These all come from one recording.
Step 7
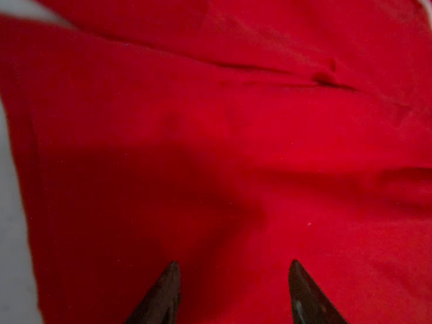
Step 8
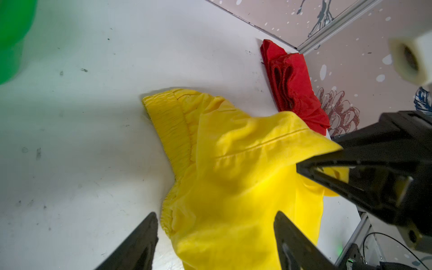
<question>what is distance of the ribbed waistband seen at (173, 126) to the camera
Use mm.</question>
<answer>Roughly 231 millimetres from the viewpoint.</answer>
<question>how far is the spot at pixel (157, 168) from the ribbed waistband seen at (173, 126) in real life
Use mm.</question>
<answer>Approximately 62 millimetres.</answer>
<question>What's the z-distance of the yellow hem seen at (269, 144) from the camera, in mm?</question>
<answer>About 119 millimetres from the camera.</answer>
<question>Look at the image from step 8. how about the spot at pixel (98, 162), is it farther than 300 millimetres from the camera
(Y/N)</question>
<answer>N</answer>
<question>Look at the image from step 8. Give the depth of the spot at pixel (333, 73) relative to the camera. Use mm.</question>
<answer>About 677 millimetres.</answer>
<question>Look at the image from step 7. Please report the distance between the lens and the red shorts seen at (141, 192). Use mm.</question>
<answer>Close to 108 millimetres.</answer>
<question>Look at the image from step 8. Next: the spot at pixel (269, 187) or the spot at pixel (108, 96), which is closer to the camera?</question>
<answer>That would be the spot at pixel (269, 187).</answer>
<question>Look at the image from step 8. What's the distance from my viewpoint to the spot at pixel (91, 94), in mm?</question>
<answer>Approximately 202 millimetres.</answer>
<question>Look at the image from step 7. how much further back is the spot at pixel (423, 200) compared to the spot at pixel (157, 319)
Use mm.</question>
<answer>76 millimetres.</answer>
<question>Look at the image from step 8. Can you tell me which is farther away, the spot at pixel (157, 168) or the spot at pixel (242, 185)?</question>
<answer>The spot at pixel (157, 168).</answer>
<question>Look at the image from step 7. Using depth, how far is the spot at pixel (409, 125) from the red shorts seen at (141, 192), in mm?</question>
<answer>That's roughly 205 millimetres.</answer>
